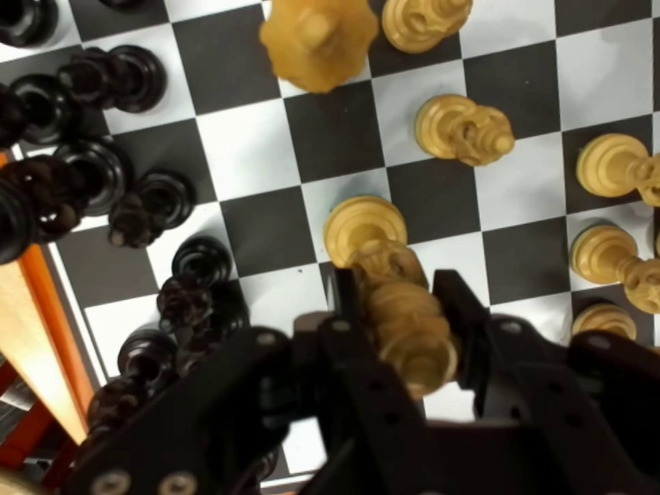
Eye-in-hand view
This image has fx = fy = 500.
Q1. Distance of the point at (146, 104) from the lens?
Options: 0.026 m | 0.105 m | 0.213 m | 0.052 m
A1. 0.213 m

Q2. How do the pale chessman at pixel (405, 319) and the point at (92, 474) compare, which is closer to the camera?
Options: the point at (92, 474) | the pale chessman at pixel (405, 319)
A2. the point at (92, 474)

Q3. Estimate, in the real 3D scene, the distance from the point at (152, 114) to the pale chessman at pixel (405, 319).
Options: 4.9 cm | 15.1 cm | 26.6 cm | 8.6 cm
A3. 15.1 cm

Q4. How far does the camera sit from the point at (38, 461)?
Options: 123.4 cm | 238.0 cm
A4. 123.4 cm

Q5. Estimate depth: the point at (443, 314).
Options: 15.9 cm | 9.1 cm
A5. 15.9 cm

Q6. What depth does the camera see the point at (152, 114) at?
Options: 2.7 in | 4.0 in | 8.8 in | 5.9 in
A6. 8.8 in

